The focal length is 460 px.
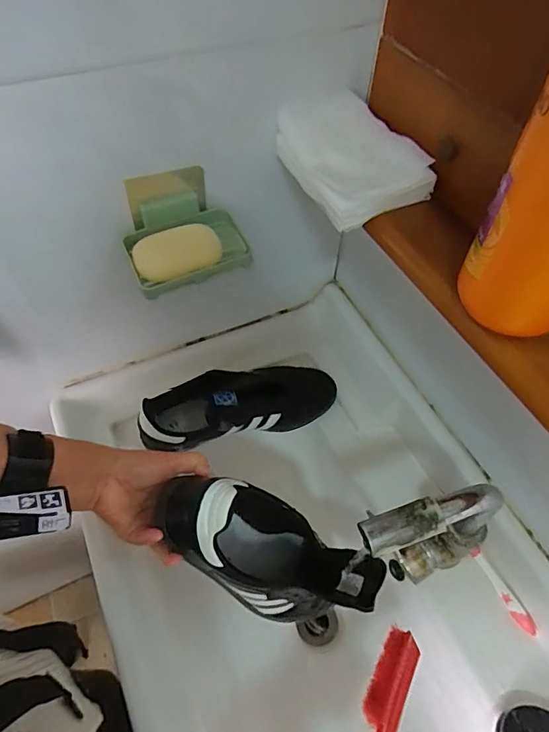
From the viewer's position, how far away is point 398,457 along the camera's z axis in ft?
2.22

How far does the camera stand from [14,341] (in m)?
0.59

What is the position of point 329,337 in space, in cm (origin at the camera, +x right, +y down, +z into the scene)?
(9.0, -4.7, 75.8)

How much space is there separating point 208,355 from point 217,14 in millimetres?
451

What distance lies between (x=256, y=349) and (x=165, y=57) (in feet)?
1.41

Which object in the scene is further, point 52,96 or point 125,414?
point 125,414

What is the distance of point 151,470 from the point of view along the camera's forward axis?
462 millimetres

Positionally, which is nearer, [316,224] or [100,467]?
[100,467]

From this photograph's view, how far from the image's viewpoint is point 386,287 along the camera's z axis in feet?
2.36

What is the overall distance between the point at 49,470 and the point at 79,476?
27mm

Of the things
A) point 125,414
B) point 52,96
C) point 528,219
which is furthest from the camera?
point 125,414

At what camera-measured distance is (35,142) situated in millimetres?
426

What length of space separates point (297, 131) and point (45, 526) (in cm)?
44.9

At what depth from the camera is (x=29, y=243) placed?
19.72 inches

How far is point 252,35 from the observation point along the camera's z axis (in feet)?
1.47

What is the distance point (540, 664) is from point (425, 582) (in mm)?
151

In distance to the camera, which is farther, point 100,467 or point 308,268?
point 308,268

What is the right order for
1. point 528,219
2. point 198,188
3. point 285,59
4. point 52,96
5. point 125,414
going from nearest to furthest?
point 528,219 < point 52,96 < point 285,59 < point 198,188 < point 125,414

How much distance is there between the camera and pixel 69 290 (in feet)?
1.89

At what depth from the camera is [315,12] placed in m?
0.45

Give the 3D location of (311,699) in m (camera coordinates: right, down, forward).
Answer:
(0.048, 0.427, 0.593)

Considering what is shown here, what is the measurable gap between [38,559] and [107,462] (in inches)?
33.20

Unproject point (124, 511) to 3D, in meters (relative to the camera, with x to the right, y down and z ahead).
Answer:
(-0.147, 0.143, 0.453)
